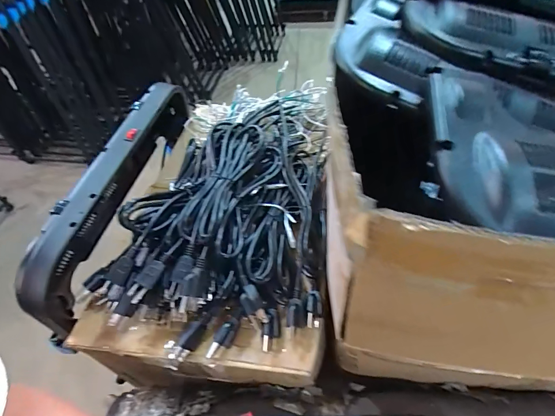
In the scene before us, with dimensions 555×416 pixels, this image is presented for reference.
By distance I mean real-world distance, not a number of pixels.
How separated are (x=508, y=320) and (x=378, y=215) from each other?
20.7 centimetres

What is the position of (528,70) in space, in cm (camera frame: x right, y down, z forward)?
(22.8, -12.5, 28.2)

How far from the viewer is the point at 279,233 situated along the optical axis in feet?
1.69

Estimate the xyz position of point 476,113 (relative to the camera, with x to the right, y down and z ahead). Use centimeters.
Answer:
(15.8, -7.5, 25.0)

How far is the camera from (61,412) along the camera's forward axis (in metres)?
0.32

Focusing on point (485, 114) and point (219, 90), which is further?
point (219, 90)

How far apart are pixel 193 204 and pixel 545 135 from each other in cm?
43.4

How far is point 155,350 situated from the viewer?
45.8 cm

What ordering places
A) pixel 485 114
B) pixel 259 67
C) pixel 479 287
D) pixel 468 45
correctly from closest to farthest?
1. pixel 479 287
2. pixel 485 114
3. pixel 468 45
4. pixel 259 67

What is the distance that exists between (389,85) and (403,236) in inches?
6.01

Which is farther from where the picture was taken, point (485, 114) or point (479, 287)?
point (485, 114)

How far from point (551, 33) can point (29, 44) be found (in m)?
2.72

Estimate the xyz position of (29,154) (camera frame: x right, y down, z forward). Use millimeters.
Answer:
(-1553, -337, 2267)

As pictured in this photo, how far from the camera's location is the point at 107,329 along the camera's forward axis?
485 mm

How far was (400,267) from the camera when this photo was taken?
0.23 metres

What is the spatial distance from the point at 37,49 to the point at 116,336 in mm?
2365

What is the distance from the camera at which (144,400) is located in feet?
1.61

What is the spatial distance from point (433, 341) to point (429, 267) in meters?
0.17

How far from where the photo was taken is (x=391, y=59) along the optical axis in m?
0.30

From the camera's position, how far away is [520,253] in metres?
0.18

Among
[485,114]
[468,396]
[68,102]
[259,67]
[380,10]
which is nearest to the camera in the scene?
[485,114]

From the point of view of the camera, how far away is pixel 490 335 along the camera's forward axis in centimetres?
31.5

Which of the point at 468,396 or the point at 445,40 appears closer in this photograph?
the point at 445,40
